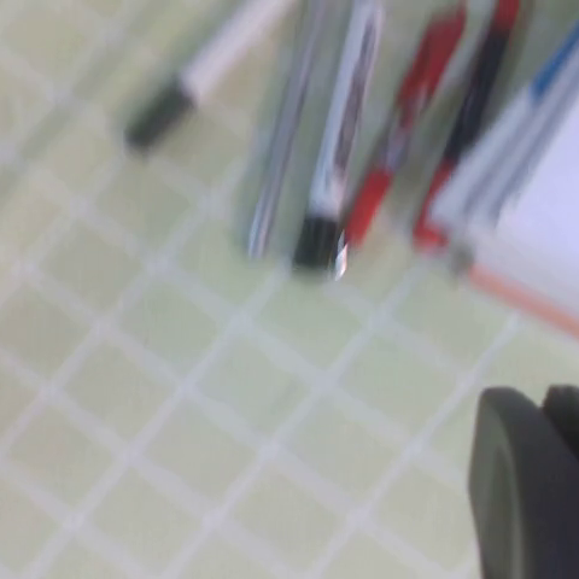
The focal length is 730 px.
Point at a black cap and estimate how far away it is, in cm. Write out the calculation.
Pixel: (174, 103)
Edges: (132, 146), (185, 91)
Apparent size = √((185 − 132)² + (146 − 91)²) = 76 px
Physical size ≈ 3.5 cm
Depth = focal length × physical size ÷ apparent size = 730 × 3.5 ÷ 76 = 33.6 cm
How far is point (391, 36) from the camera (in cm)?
34.4
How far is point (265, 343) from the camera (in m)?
0.325
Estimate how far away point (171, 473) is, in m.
0.321
